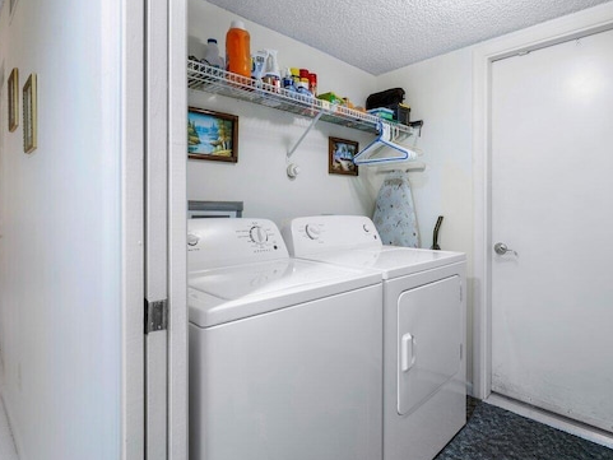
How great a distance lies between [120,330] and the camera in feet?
2.55

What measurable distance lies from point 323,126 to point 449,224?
108cm

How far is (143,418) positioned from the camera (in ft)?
2.65

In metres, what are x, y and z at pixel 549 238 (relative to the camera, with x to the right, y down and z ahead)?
(1.43, 0.05, 2.02)

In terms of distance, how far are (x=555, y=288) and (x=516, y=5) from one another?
1.57 meters

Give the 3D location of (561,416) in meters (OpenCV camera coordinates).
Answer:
(1.47, 1.07, 2.02)

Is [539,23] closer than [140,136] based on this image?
No

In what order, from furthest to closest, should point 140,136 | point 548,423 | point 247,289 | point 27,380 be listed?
1. point 548,423
2. point 27,380
3. point 247,289
4. point 140,136

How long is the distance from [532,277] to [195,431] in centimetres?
202

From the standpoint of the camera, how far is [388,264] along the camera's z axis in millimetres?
1520

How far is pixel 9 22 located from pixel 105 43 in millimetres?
1679

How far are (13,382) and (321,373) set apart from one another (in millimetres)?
1857

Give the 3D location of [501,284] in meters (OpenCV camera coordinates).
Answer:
(1.25, 0.35, 2.22)

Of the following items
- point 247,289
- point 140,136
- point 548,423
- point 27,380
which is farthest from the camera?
point 548,423

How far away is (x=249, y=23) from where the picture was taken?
77.9 inches

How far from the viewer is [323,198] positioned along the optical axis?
7.84 ft

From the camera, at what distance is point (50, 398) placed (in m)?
1.29

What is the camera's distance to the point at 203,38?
71.5 inches

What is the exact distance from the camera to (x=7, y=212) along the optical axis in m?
2.13

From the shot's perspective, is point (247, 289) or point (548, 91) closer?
point (247, 289)

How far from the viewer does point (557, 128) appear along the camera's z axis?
195cm

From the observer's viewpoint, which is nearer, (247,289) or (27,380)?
(247,289)

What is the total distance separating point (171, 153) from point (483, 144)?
201 cm
